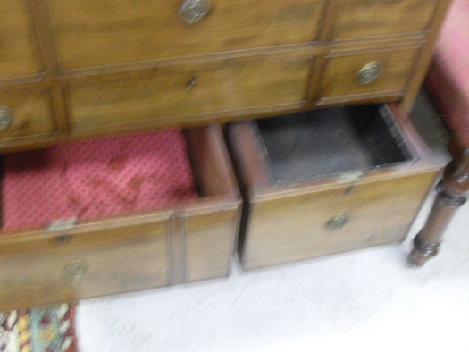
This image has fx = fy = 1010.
1. what length is the pink cushion at x=96, y=179
Round it.
Approx. 31 centimetres
2. Longest visible extent of the drawer front at x=189, y=91? Round it.
Approx. 35 centimetres
3. Work out how far the drawer front at x=189, y=91 is from the pink cushion at x=96, y=179. Round it.
Approx. 26 centimetres
